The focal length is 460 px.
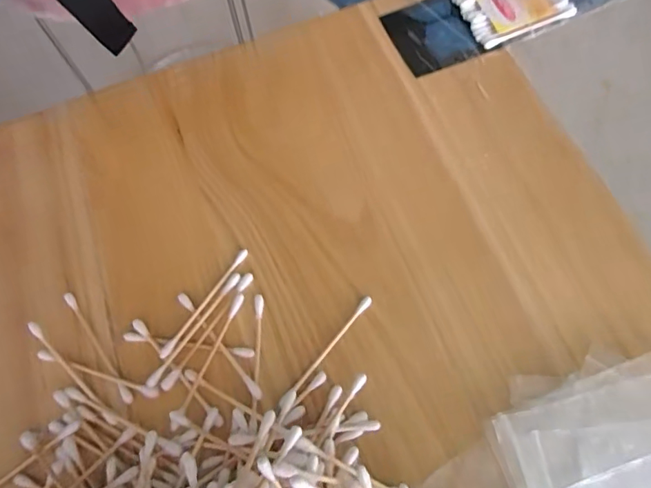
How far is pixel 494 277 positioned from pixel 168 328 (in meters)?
0.182

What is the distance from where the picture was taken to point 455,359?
24.8 cm

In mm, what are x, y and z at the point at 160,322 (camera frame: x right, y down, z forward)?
(-91, 43, 254)

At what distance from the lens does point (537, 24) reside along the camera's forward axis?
30.6 cm

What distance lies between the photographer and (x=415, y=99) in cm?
29.9

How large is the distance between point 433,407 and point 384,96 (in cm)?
18.9

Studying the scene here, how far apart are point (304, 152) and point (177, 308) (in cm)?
12.2

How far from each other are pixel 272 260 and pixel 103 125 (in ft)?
0.498

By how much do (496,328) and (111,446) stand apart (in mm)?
205

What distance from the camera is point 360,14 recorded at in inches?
12.56

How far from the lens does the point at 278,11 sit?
102.4 centimetres

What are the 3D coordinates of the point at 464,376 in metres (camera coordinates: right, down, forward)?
(0.071, 0.067, 0.246)

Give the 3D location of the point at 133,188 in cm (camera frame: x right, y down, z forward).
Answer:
(-12.0, -3.6, 28.0)

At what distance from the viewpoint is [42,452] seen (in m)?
0.228

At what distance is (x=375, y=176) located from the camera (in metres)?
0.284

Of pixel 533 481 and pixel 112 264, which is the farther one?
pixel 112 264

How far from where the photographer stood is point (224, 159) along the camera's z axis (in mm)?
288

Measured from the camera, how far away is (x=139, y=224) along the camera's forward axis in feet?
0.888

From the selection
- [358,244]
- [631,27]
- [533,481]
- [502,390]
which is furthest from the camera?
[631,27]

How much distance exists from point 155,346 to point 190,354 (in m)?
0.020

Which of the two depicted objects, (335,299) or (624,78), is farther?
(624,78)

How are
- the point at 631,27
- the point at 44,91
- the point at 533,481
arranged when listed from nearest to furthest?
1. the point at 533,481
2. the point at 44,91
3. the point at 631,27
